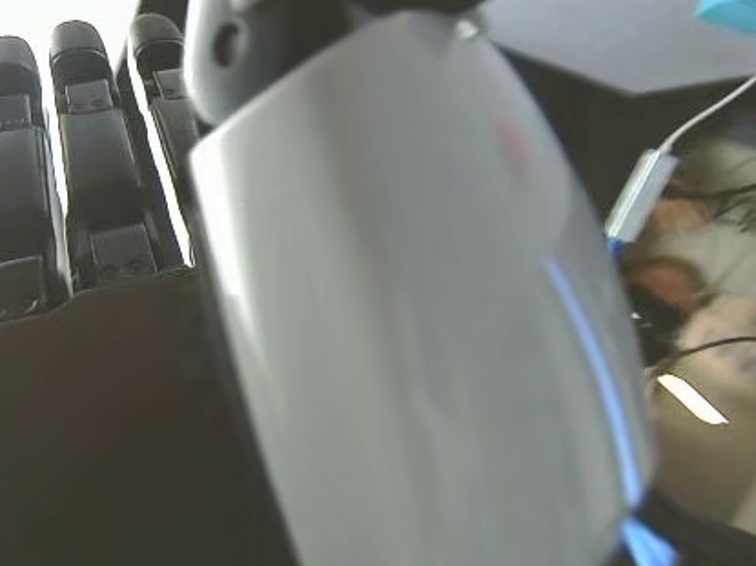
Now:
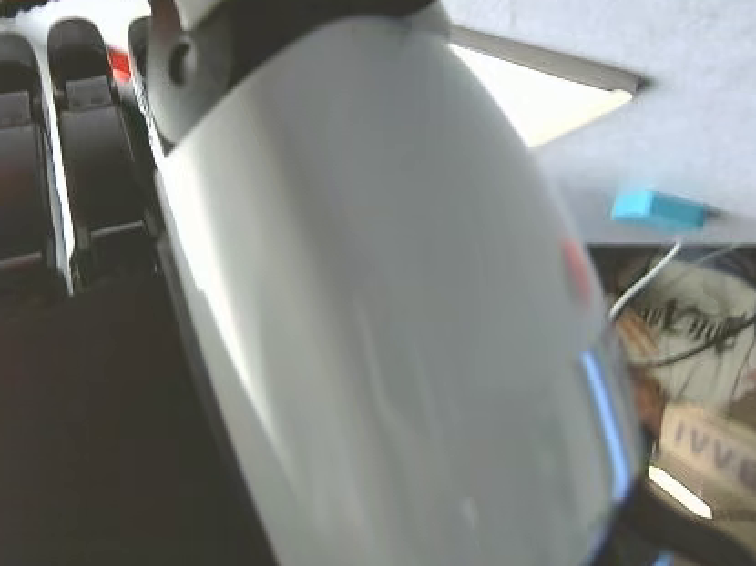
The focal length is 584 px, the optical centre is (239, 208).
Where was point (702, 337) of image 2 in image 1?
[753, 227]
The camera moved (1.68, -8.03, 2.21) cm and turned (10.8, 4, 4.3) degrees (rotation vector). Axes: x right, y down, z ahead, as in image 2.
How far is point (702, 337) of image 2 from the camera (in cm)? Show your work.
Same point in image 1: (753, 227)
Lens distortion: too large to triangulate
Depth ≈ 109.0 cm
